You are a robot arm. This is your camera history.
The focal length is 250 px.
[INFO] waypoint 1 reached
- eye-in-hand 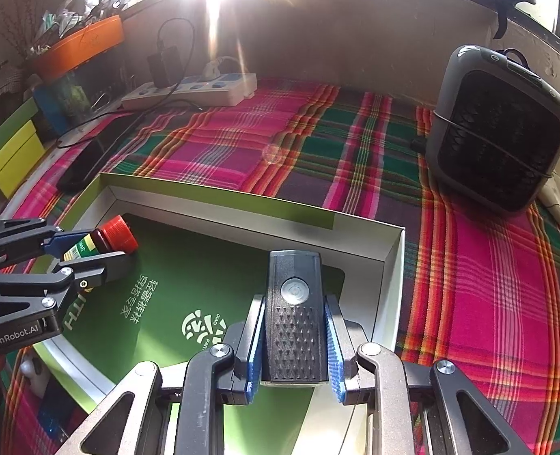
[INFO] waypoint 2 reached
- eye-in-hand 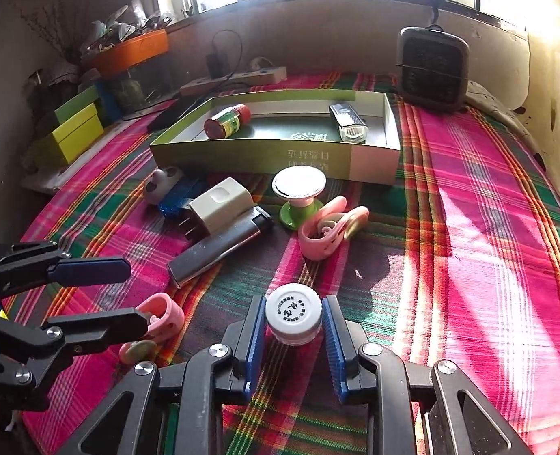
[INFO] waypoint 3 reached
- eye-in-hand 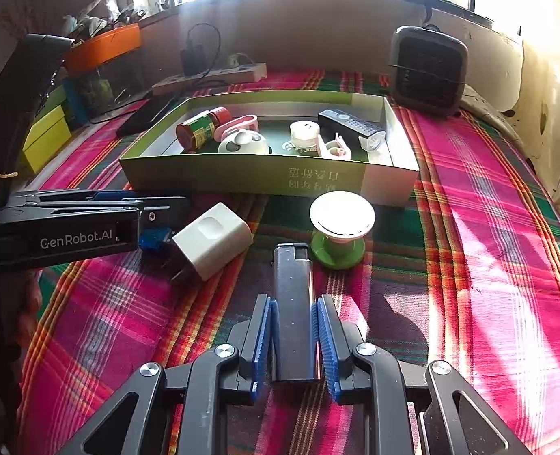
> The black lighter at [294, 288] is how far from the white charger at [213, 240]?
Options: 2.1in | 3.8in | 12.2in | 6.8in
2.1in
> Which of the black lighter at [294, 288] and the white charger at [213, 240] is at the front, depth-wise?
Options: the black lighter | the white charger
the black lighter
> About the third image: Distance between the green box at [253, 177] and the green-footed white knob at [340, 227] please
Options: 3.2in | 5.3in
3.2in
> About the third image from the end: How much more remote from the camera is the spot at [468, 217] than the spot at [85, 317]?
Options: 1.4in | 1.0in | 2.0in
1.4in
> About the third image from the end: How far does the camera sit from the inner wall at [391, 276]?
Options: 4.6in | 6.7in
4.6in
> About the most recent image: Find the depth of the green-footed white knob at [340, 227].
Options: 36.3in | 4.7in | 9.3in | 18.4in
4.7in
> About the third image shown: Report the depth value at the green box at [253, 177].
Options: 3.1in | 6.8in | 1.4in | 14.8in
6.8in
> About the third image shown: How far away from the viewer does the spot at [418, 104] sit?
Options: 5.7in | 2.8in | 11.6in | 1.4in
11.6in
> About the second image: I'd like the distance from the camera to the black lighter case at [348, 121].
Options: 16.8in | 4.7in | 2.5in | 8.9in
8.9in
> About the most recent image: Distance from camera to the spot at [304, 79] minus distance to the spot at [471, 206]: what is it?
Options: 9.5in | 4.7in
9.5in
